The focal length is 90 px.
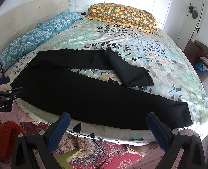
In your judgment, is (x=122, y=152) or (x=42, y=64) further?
(x=122, y=152)

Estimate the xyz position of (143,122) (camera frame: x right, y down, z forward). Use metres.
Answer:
(0.133, 0.127, 0.264)

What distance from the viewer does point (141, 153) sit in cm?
29.5

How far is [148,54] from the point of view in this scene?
54.9cm

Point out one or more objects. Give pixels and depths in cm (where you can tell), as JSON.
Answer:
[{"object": "dark nightstand", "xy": [197, 56]}, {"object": "red patterned rug", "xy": [92, 153], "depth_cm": 52.9}]

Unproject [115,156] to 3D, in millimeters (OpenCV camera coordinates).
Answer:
(82, 545, 520)

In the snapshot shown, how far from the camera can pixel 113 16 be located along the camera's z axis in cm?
89.8

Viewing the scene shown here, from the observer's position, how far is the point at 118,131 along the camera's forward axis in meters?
0.26

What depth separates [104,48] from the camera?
571 millimetres

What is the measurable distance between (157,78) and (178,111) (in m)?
0.21

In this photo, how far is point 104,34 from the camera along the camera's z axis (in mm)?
718

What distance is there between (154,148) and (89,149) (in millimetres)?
505

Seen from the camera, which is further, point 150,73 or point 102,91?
point 150,73

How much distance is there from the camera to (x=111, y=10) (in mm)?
834

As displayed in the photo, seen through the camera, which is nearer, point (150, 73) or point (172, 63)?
point (150, 73)

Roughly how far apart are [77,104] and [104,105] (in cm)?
9.6

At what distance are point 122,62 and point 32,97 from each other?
0.43 metres

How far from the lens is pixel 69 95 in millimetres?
318
